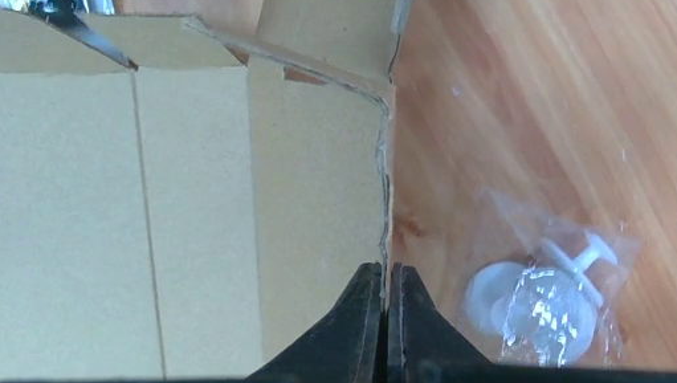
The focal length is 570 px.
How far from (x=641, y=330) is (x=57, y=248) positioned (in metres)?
0.26

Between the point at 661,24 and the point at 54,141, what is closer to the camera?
the point at 661,24

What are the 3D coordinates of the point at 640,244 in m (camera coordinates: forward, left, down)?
(0.234, -0.130, 0.023)

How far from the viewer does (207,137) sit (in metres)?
0.24

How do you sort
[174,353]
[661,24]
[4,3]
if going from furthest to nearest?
1. [174,353]
2. [4,3]
3. [661,24]

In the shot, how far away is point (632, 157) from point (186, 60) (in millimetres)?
184

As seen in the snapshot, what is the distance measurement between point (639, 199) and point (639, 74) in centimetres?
5.2

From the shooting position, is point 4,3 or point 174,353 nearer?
point 4,3

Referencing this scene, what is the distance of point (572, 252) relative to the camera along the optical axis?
0.739ft

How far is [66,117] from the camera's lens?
0.788 ft

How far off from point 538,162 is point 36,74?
8.11 inches

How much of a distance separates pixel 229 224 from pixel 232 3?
0.09 m

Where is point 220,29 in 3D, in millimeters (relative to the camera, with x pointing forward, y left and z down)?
(229, 45, -63)

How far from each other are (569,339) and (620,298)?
0.04 m

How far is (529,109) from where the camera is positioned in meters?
0.23

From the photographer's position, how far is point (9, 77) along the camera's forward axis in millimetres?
239

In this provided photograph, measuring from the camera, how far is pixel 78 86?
0.778 ft

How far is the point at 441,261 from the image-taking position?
24.4 cm

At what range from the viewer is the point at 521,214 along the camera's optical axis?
23.6cm

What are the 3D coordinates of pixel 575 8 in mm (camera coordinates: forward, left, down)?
(216, -92, -71)

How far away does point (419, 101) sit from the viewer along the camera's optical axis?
23.0 centimetres

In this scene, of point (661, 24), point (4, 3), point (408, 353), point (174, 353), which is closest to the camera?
point (408, 353)

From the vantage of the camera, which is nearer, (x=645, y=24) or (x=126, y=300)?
(x=645, y=24)
